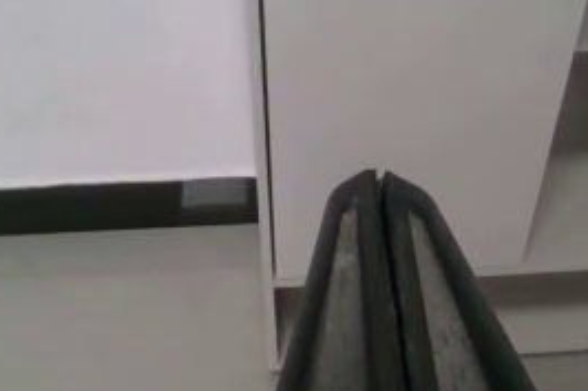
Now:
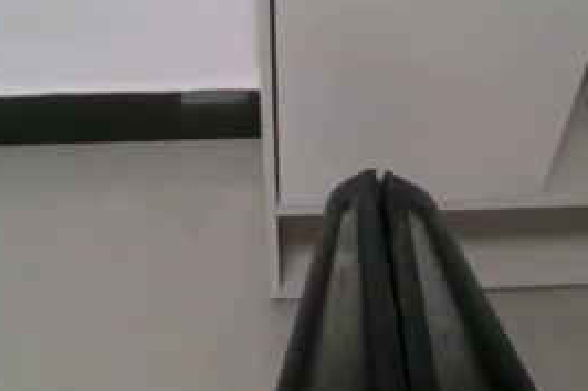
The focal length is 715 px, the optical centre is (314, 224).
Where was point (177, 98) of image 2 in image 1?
[179, 186]
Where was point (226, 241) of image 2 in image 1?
[226, 319]
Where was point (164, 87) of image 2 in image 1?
[166, 176]
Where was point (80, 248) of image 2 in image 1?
[86, 329]
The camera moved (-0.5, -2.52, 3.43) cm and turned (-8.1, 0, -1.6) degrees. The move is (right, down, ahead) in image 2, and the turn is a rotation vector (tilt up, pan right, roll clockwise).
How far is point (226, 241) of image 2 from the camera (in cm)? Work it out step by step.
Same point in image 1: (226, 319)
Lens distortion: small
Without the rotation = (226, 319) rotated by (8.1, 0, 1.6) degrees = (226, 215)
Disparity in y = 215 - 241 = -26 px
Pixels from centre = 215 - 224 = -9 px
Depth = (focal length * move down - pixels from centre * move ahead) / disparity = (715 * (-2.52) - (-9) * 3.43) / (-26) = (-1801.8 - (-30.87)) / (-26) = -1770.93 / (-26) = 68.1 cm
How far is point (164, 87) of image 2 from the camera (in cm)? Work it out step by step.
Same point in image 1: (166, 176)
Lens distortion: small
Without the rotation = (166, 176) rotated by (8.1, 0, 1.6) degrees = (166, 69)
Disparity in y = 69 - 87 = -18 px
Pixels from centre = 69 - 224 = -155 px
Depth = (focal length * move down - pixels from centre * move ahead) / disparity = (715 * (-2.52) - (-155) * 3.43) / (-18) = (-1801.8 - (-531.65)) / (-18) = -1270.15 / (-18) = 70.6 cm
